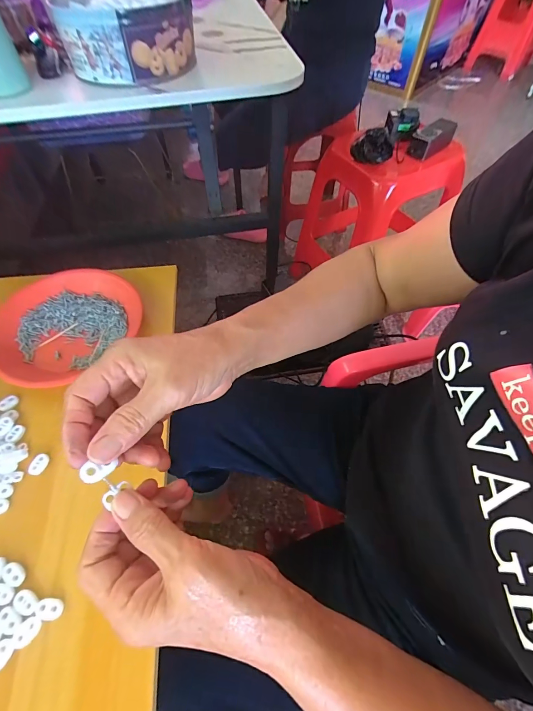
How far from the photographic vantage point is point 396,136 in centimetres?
86.6

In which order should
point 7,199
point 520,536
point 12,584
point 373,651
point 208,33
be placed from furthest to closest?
point 7,199
point 208,33
point 12,584
point 373,651
point 520,536

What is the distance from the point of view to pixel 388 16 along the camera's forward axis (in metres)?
1.81

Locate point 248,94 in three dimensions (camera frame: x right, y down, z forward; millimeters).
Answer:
(-27, -378, 487)

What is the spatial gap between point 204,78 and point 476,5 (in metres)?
2.20

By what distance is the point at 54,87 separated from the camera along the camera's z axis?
51.2cm

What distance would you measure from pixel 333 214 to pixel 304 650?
123.4 cm

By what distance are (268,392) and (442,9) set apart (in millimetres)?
2377

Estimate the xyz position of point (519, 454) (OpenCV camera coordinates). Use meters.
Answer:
(0.143, 0.057, 0.185)

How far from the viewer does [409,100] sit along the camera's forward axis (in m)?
2.10

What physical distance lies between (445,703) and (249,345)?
0.27m

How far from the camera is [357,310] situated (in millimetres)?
349

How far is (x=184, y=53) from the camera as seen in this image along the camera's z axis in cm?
50.3

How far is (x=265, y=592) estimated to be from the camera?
177mm

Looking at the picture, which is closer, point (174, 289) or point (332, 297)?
point (332, 297)

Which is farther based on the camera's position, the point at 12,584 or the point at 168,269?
the point at 168,269

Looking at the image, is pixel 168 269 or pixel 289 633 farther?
pixel 168 269

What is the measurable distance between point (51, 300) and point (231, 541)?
650 millimetres

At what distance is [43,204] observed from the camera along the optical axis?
1.17 meters

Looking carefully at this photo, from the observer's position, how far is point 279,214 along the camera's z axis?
127.4cm

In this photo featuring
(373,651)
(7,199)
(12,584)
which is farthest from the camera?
(7,199)

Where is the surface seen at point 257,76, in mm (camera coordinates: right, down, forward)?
(-18, -517, 627)

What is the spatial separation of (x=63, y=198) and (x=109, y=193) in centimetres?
52.1
